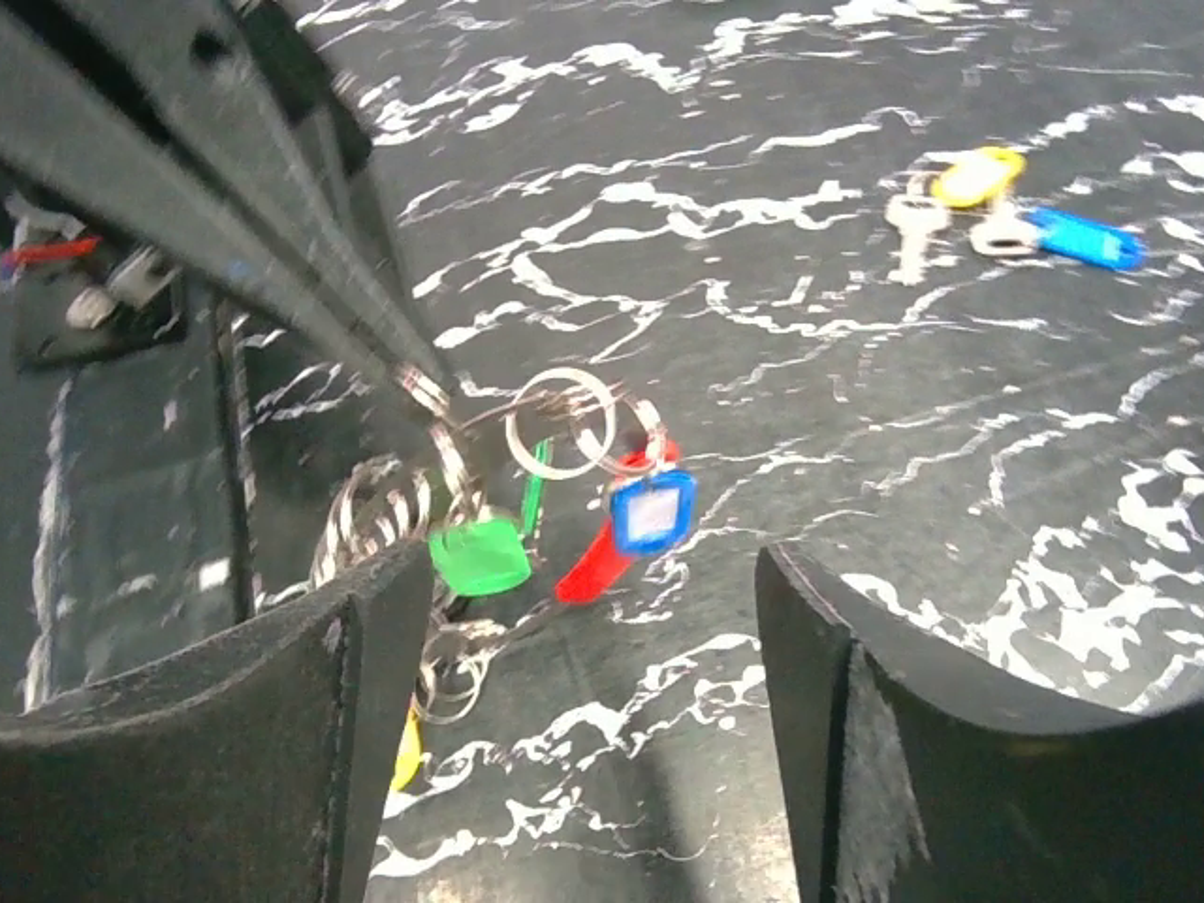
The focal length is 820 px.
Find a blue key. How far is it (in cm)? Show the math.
Location: (1077, 236)
Opposite edges: (1036, 227), (1143, 257)
Apparent span = √((1143 − 1036)² + (257 − 227)²) = 111 px
Real span ≈ 4.7 cm
Depth = focal length × real span ÷ apparent span = 820 × 4.7 ÷ 111 = 34.7 cm
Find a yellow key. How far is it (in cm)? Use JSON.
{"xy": [981, 174], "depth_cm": 37.6}
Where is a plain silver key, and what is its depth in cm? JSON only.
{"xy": [915, 211], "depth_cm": 37.1}
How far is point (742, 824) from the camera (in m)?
0.25
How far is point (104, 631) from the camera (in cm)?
28.9
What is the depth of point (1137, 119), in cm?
39.9
